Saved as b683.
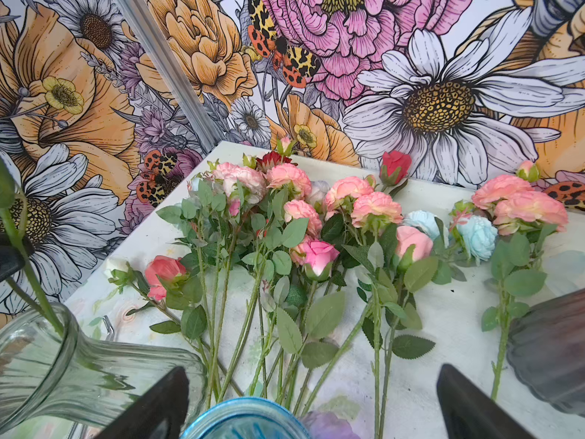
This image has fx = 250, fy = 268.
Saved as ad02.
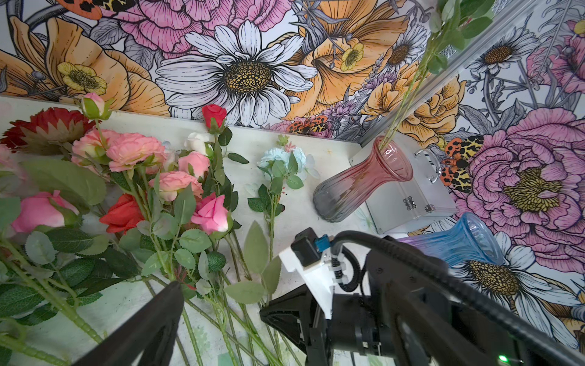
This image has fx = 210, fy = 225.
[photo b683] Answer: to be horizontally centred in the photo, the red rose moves left.
